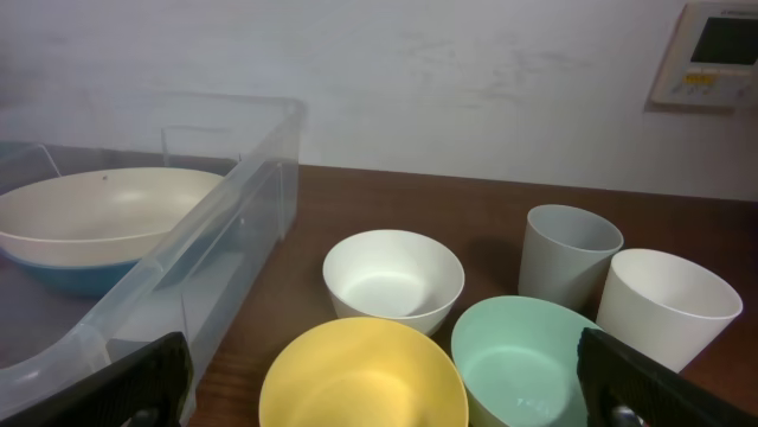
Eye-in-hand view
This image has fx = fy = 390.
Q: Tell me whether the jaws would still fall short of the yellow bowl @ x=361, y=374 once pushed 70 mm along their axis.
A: yes
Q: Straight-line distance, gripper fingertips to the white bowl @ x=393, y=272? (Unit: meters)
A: I estimate 0.287 m.
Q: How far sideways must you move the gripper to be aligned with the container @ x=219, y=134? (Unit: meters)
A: That's 0.190 m left.
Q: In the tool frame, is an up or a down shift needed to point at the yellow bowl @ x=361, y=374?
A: It's down in the gripper's frame.
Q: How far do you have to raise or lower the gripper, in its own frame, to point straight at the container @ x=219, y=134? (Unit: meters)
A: Move the gripper 0.036 m down.
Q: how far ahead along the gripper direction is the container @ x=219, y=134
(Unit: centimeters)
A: Approximately 38.5 cm.
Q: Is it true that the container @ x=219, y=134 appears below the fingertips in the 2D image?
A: No.
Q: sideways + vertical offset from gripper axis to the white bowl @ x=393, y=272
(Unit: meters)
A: It's 0.016 m right and 0.141 m down.
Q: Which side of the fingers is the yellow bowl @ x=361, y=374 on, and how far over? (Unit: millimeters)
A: Close to 11 mm left.
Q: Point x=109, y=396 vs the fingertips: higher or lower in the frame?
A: Point x=109, y=396 is lower in the frame.
